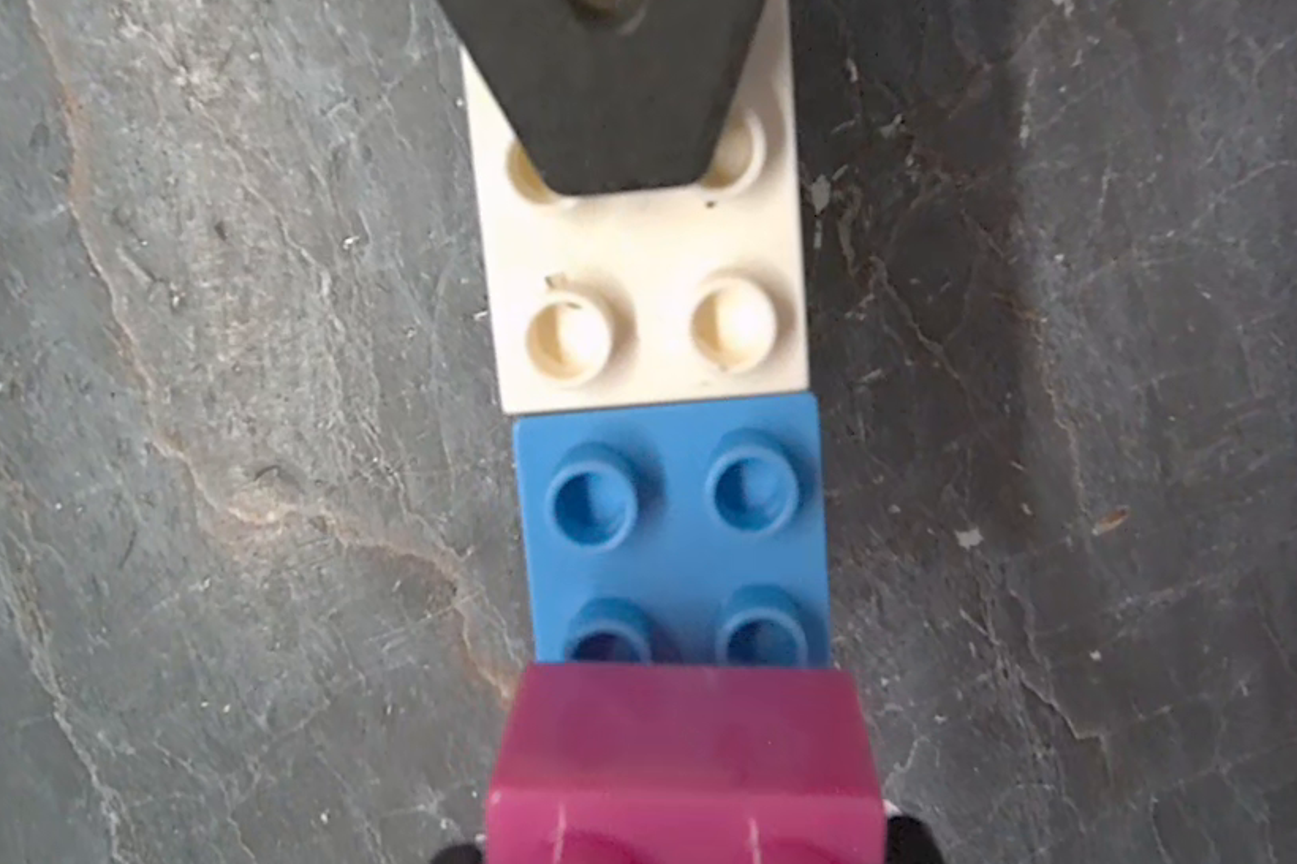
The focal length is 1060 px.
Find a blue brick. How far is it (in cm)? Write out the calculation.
Location: (673, 497)
Opposite edges: (526, 546), (825, 528)
Size in the image = sqrt((825 - 526)**2 + (546 - 528)**2) = 300 px
Physical size ~ 2.9 cm
Depth = focal length * physical size / size in the image = 1060 * 2.9 / 300 = 10.2 cm
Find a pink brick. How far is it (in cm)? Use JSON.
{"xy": [684, 787], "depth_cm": 8.0}
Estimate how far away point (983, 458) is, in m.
0.188
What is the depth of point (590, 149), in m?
0.095
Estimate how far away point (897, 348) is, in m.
0.184
